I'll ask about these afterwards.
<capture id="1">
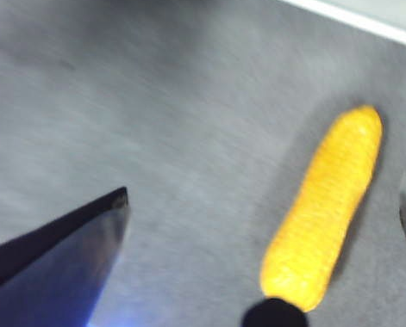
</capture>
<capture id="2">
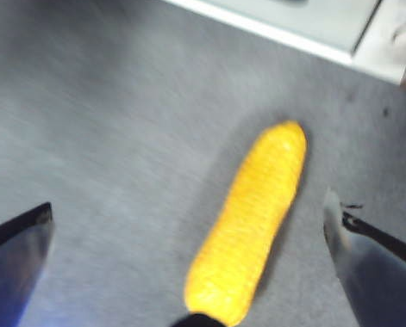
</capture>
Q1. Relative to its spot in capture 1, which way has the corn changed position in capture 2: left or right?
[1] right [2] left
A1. [2] left

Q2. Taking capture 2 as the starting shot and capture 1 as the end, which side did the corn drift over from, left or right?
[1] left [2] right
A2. [1] left

